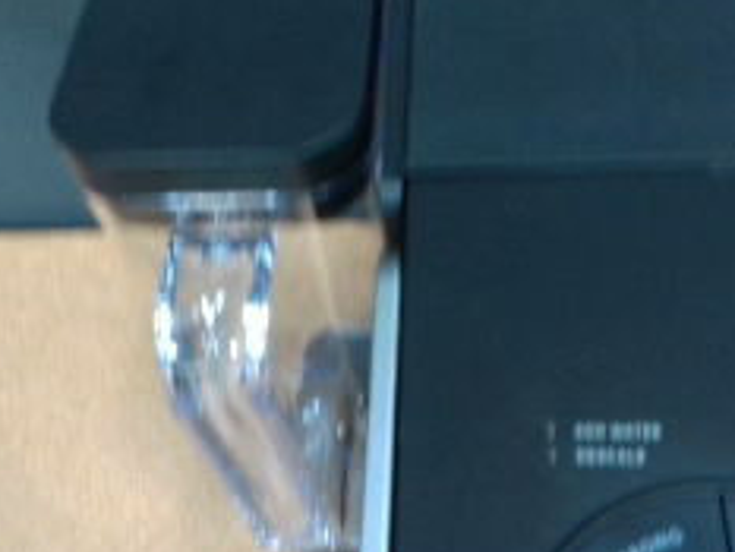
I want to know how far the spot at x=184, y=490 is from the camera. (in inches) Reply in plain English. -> The camera sees the spot at x=184, y=490 at a depth of 19.7 in.
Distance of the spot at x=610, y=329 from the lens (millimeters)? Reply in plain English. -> Along the camera's viewing axis, the spot at x=610, y=329 is 182 mm out.
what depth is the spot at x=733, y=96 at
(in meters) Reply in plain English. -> The spot at x=733, y=96 appears at a camera distance of 0.213 m.
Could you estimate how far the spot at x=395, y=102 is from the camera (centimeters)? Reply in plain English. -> Looking through the camera, the spot at x=395, y=102 is about 22.3 cm away.
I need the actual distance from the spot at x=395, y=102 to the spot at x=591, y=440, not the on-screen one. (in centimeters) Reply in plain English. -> The 3D distance between the spot at x=395, y=102 and the spot at x=591, y=440 comes to 9.3 cm.
